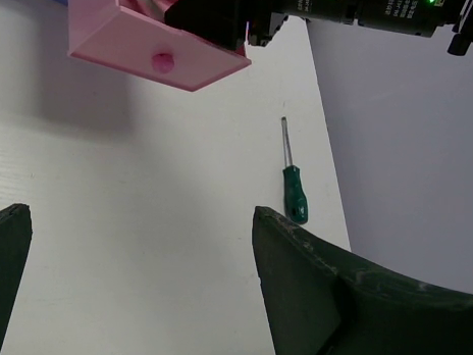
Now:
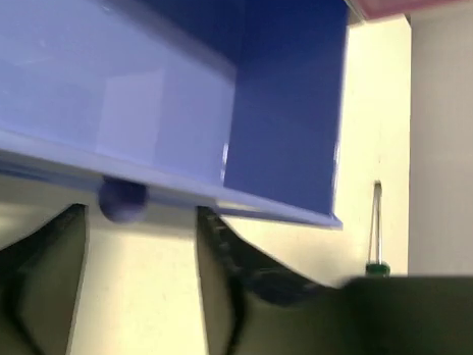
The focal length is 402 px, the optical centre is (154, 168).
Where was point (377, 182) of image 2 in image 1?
[283, 117]
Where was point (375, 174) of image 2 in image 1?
[281, 113]
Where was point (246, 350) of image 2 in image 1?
on the gripper
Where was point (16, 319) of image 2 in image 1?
on the gripper
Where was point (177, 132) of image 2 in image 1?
hidden
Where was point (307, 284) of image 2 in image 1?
on the gripper
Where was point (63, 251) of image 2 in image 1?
on the gripper
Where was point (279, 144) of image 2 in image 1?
hidden
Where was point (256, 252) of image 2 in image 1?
on the gripper
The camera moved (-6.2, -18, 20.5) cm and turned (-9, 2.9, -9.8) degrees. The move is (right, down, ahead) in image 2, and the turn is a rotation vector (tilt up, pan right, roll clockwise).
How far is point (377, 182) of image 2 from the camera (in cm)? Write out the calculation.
Match in image 1: (283, 117)
Lens distortion: small
Corrected for the turn = (283, 117) rotated by (9, -2.9, 9.8) degrees = (277, 74)
Shift in y = 74 - 182 = -108 px
Pixels from centre = 74 - 168 = -94 px
Depth = (focal length · move down - pixels from centre · move ahead) / shift = (402 · (-18) - (-94) · 20.5) / (-108) = (-7236 - (-1927)) / (-108) = -5309 / (-108) = 49.2 cm
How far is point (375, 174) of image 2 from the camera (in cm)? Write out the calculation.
Match in image 1: (281, 113)
Lens distortion: small
Corrected for the turn = (281, 113) rotated by (9, -2.9, 9.8) degrees = (275, 70)
Shift in y = 70 - 174 = -104 px
Pixels from centre = 70 - 168 = -98 px
Depth = (focal length · move down - pixels from centre · move ahead) / shift = (402 · (-18) - (-98) · 20.5) / (-104) = (-7236 - (-2009)) / (-104) = -5227 / (-104) = 50.3 cm
